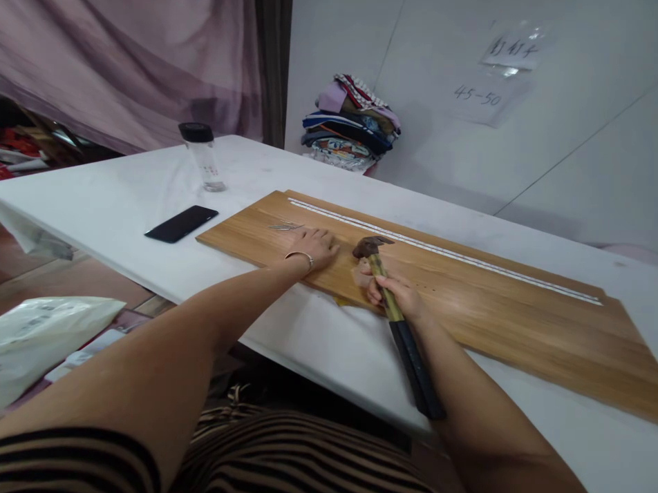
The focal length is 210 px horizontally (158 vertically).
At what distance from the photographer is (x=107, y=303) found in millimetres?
500

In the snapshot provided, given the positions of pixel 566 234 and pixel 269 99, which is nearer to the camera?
pixel 566 234

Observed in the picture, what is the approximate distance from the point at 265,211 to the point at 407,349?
1.586ft

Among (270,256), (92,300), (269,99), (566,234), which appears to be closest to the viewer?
(270,256)

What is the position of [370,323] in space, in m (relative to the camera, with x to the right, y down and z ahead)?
(0.074, 0.181, 0.381)

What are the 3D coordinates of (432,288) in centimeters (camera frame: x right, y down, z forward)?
(21.2, 11.4, 43.8)

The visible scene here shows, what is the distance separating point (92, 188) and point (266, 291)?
0.681 m

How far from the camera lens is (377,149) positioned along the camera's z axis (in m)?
1.051

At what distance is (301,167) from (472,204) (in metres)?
0.981

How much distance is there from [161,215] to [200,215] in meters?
0.082

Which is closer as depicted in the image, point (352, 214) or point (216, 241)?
point (216, 241)

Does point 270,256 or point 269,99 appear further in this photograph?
point 269,99

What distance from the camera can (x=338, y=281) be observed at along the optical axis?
0.417 meters

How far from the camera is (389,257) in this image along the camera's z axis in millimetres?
491

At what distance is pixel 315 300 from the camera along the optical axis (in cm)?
39.8

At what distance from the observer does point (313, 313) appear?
1.254 ft

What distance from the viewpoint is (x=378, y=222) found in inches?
22.98

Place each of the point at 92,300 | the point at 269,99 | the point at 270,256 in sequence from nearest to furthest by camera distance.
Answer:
the point at 270,256 → the point at 92,300 → the point at 269,99

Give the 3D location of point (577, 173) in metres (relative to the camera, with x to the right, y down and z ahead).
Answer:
(1.154, -0.450, 1.008)

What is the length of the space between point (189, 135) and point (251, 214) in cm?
25.9

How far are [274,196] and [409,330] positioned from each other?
1.759 feet

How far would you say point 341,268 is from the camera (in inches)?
17.25

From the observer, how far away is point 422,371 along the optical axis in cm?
29.0
